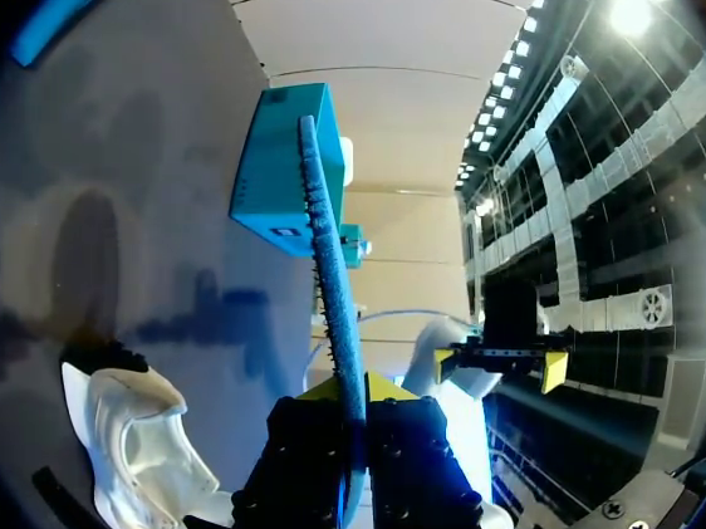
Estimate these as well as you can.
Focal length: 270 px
**Question:** depth from camera for the surface at (524, 204)
[metres] Roughly is fine. Answer in JSON.
**Answer:** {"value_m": 5.1}

**Question:** Tell me how far into the scene the surface at (401, 231) sits, measured from the camera. [metres] Roughly is fine. Answer in JSON.
**Answer:** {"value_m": 2.7}

**Question:** Looking from the camera, how much further away is the surface at (310, 67) than the surface at (185, 333)? [metres] Roughly is fine. Answer in JSON.
**Answer:** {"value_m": 1.3}

**Question:** what depth is the surface at (431, 241) at
[metres] Roughly is fine. Answer in JSON.
**Answer:** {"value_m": 2.6}

**Question:** what is distance of the surface at (258, 368) to the camera
[metres] Roughly is fine. Answer in JSON.
**Answer:** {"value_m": 0.5}

**Question:** Length of the straight line joining the surface at (258, 368) and the surface at (431, 241)? [metres] Roughly is fine. Answer in JSON.
**Answer:** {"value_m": 2.3}

